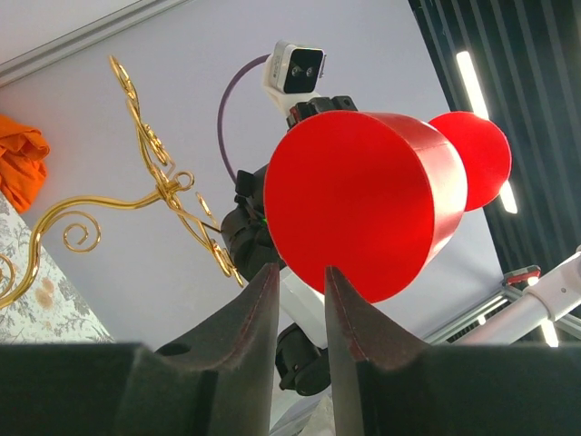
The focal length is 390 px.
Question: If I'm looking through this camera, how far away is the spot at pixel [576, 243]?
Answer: Around 247.2 cm.

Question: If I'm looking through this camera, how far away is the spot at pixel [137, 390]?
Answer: Around 3.6 cm.

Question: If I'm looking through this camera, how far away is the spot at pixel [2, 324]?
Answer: Around 56.4 cm.

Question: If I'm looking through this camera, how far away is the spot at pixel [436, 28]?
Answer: Around 271.1 cm.

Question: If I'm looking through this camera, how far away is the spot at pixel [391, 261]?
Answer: Around 15.8 cm.

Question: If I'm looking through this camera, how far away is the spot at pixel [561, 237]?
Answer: Around 258.4 cm.

